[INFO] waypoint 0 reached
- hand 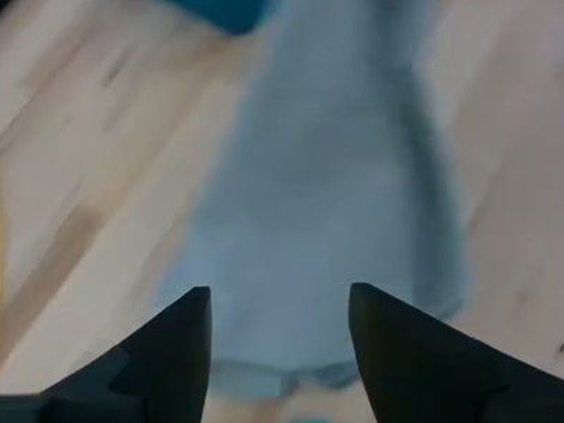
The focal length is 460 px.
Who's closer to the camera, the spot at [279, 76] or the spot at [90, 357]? spot at [90, 357]
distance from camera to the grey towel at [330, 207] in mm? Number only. 319
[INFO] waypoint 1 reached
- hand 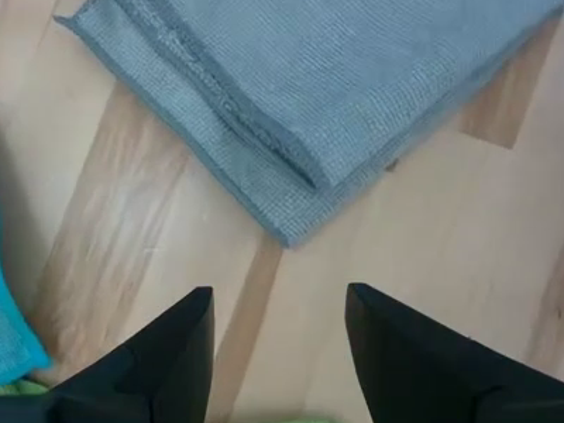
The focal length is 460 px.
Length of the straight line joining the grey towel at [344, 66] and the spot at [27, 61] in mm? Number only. 150
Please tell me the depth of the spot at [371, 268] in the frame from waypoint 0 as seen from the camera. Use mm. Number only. 304
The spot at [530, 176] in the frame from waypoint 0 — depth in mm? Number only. 323
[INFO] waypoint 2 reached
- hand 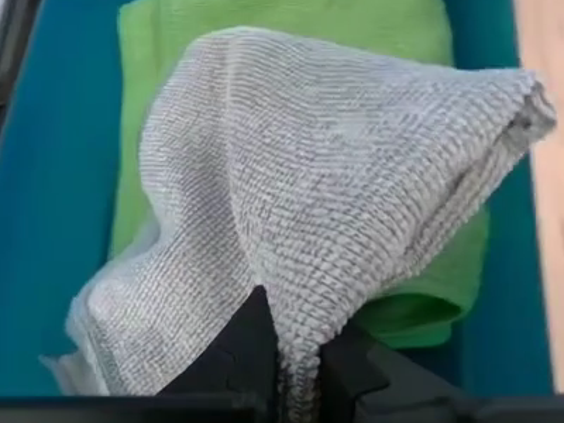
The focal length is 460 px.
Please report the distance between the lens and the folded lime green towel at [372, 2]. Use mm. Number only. 216
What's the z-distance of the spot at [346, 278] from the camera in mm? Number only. 86
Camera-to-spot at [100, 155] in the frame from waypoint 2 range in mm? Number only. 220
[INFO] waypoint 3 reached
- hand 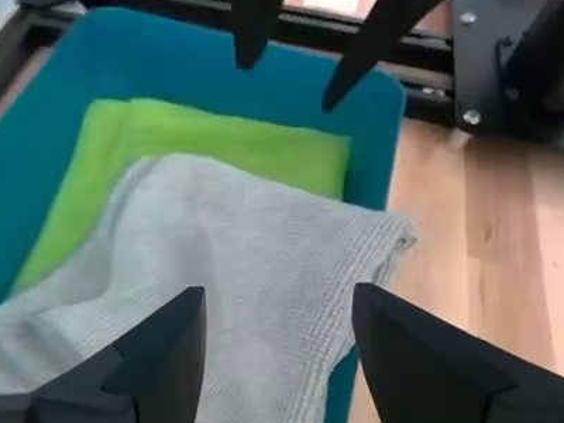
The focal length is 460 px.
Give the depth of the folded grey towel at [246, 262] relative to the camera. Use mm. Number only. 196
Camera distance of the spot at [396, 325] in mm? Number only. 84
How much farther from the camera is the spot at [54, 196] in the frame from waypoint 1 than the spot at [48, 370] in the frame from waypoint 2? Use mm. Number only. 34
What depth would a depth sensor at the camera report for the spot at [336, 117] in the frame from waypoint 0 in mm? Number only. 346
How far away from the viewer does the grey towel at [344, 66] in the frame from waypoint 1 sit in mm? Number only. 195
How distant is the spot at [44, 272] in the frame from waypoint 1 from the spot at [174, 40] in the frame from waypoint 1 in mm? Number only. 121
